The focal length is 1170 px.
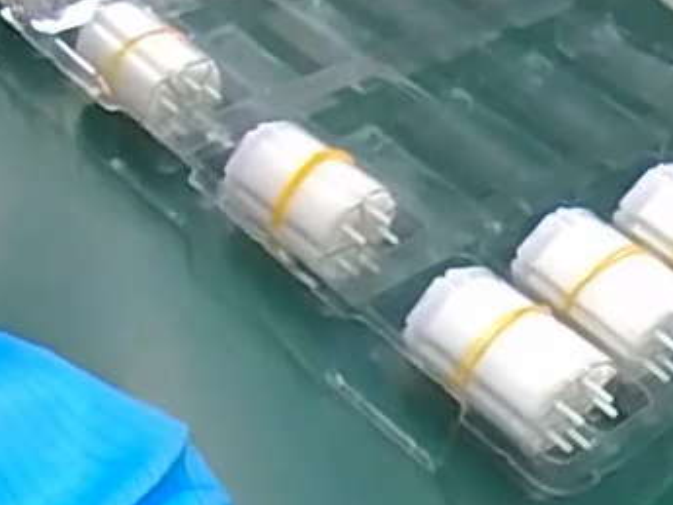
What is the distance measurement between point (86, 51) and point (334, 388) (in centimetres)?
18.9

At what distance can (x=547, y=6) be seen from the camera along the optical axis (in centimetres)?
59.8

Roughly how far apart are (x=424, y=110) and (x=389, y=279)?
123 mm

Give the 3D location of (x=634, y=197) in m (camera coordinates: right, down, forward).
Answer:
(0.110, -0.020, 0.436)

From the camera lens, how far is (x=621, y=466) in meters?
0.364

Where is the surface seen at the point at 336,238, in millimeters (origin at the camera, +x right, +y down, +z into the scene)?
(0, -5, 408)

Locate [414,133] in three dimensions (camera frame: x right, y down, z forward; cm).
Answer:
(3.4, -5.2, 51.5)

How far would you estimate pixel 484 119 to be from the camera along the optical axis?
1.698 feet

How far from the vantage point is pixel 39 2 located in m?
0.511

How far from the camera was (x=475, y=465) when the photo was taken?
357 mm

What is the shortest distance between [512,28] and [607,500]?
28.4 cm

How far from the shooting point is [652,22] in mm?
582

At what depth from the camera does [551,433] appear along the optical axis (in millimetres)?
355

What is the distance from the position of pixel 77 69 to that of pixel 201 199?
86 mm

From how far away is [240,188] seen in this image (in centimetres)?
42.5

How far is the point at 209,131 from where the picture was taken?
475 mm
